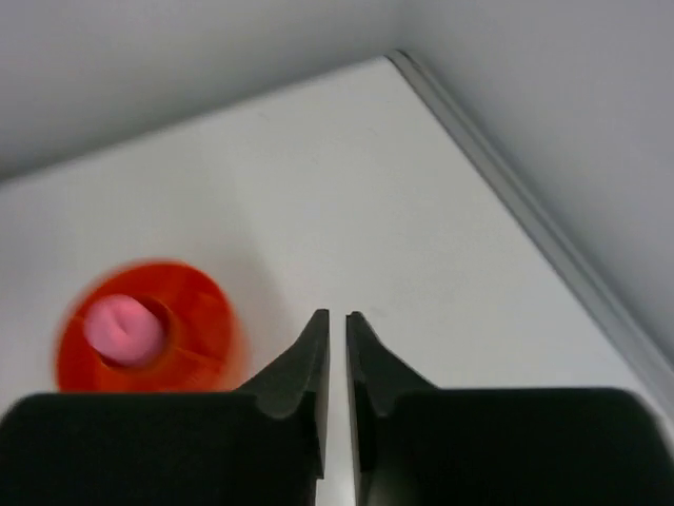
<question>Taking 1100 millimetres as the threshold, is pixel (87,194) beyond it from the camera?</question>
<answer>no</answer>
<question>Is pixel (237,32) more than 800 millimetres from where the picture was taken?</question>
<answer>no</answer>
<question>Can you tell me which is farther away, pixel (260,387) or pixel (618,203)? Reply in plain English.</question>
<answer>Pixel (618,203) is more distant.</answer>
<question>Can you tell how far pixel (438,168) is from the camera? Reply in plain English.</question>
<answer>Pixel (438,168) sits about 555 millimetres away.</answer>
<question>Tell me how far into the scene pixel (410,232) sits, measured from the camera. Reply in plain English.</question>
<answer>About 509 millimetres.</answer>
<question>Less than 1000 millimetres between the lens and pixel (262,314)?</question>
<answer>yes</answer>
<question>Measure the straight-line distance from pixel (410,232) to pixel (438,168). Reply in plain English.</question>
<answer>I get 110 millimetres.</answer>
